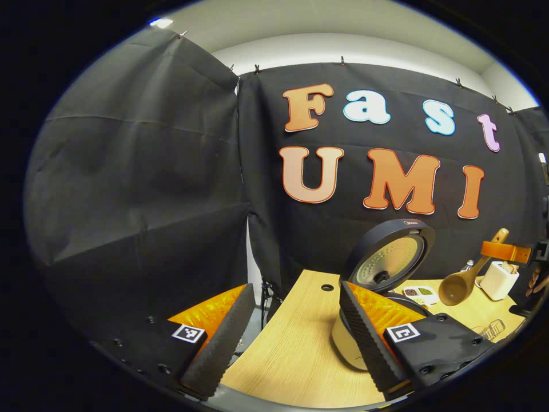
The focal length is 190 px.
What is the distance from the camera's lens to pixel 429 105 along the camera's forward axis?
20.61 inches

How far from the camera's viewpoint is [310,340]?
395 millimetres

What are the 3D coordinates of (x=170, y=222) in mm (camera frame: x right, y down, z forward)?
(-367, 65, 568)

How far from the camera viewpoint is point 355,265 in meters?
0.310

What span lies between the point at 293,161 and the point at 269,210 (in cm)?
35.9

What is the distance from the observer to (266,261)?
3.693 ft

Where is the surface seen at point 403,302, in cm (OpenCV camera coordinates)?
(31.7, 28.1, 31.3)

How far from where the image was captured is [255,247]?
43.59 inches

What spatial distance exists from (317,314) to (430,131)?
1033 mm

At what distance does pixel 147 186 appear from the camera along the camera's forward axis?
19.10 inches

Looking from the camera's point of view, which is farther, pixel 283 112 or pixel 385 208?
pixel 283 112

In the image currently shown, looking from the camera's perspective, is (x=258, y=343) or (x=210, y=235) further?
(x=210, y=235)

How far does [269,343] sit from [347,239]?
25.47 inches

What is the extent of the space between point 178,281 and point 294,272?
2.403 ft

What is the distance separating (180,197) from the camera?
619 millimetres

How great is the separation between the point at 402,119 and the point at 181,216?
3.530 feet

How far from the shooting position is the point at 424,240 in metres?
0.308

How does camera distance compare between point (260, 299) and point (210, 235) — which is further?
point (260, 299)

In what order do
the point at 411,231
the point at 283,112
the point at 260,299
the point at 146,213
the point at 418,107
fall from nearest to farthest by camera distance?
the point at 411,231 → the point at 146,213 → the point at 418,107 → the point at 283,112 → the point at 260,299

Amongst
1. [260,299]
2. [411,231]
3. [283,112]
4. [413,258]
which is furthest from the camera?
[260,299]

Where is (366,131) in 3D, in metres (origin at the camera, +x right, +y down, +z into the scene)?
(0.421, -0.405, 0.716)

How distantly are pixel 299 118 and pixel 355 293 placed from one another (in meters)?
0.958

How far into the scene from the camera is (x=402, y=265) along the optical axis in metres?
0.365
